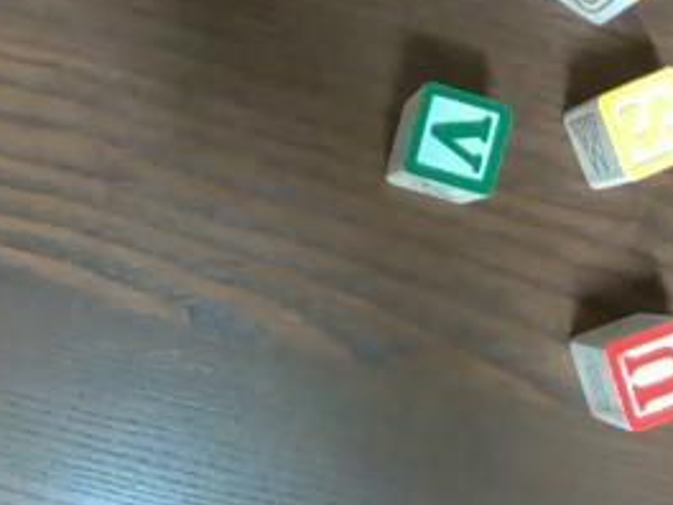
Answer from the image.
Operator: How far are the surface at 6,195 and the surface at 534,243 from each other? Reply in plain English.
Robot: Best guess: 18.4 cm.
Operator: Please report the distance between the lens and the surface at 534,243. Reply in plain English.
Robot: Around 29.9 cm.
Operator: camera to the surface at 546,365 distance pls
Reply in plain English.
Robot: Estimated at 29.9 cm.
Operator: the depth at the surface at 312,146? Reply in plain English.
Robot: About 29.0 cm from the camera.
